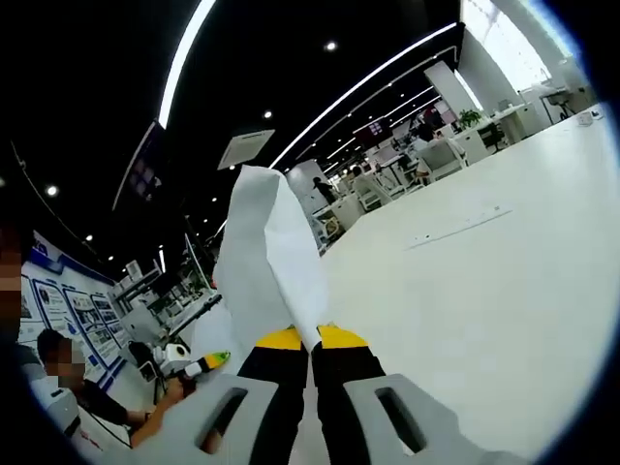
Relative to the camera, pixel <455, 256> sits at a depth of 30 cm.
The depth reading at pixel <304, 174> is 609 cm.
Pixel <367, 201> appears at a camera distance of 365 cm.
